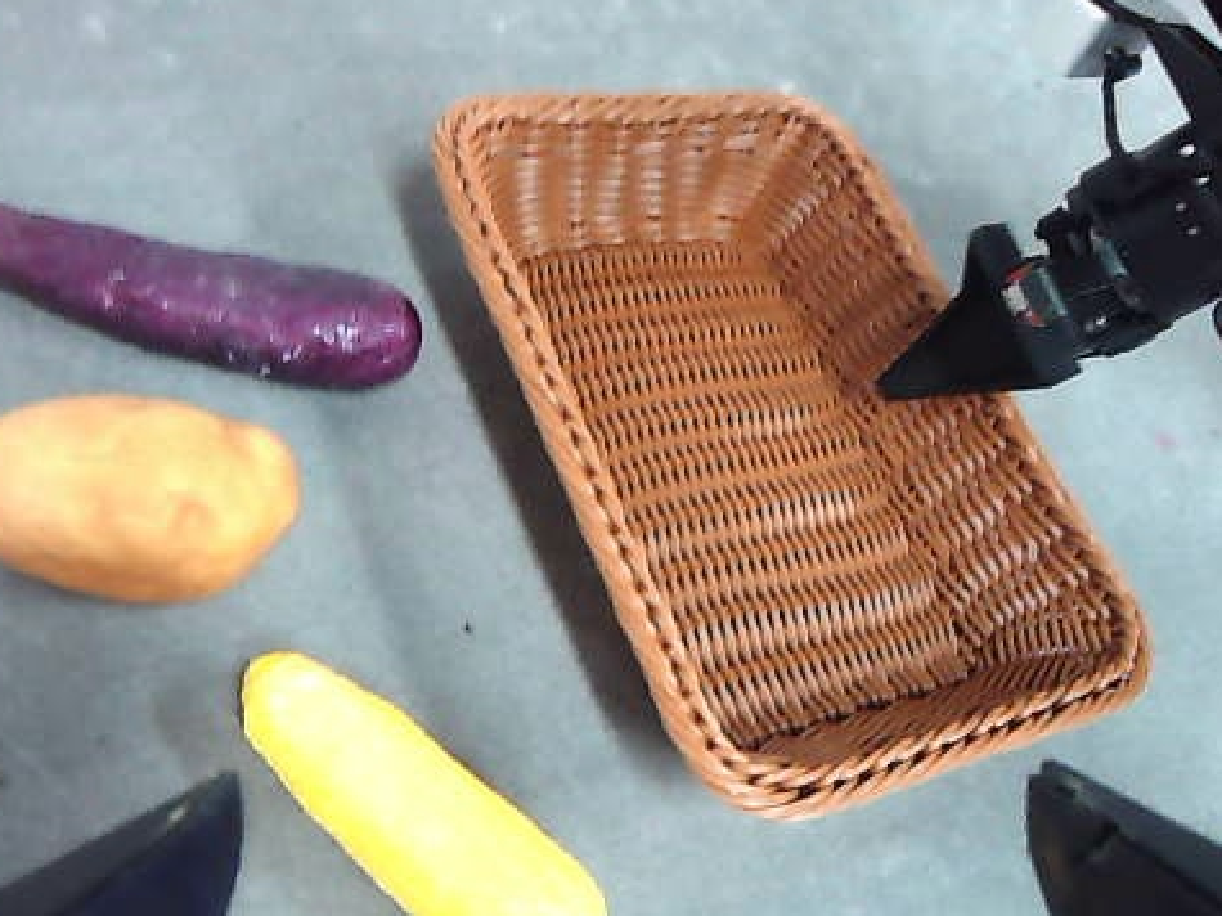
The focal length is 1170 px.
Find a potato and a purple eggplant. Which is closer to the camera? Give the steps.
Potato: at (127, 490), depth ≈ 32.6 cm
Purple eggplant: at (207, 297), depth ≈ 39.6 cm
Comparison: 32.6 < 39.6
Closer: potato
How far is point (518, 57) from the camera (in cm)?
56.0
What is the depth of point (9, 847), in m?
0.324
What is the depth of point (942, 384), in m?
0.462
